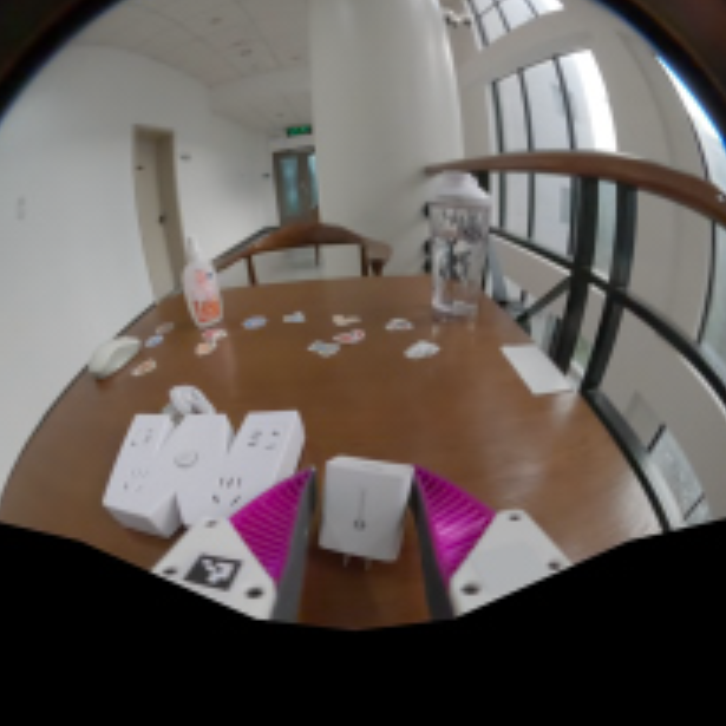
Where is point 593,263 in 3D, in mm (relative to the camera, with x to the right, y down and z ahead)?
(406, -167, 407)

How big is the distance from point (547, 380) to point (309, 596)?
0.307 m

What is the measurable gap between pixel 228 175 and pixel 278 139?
2414 millimetres

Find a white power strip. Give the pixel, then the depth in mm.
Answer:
(263, 455), 195 mm

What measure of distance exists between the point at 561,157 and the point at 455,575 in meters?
0.594

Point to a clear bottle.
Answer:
[458,246]

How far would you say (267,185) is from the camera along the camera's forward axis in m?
6.279

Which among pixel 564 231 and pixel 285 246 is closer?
pixel 285 246

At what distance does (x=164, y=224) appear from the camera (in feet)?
9.518

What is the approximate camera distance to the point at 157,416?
227mm

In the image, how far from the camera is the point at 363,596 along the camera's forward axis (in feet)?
0.458

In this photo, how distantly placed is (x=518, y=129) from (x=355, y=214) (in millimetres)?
5341

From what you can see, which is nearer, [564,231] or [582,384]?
[582,384]

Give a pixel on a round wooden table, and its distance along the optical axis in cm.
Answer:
(490, 423), 25.7 cm

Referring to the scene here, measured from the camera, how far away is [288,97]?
11.823 feet

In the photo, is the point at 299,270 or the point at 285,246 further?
the point at 299,270

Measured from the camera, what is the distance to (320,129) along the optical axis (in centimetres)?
128.0

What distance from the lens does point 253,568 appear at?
0.072m

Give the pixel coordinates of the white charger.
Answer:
(366,508)

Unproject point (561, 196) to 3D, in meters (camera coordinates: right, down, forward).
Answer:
(3.248, -2.637, 3.672)

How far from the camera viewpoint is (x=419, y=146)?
3.882 feet
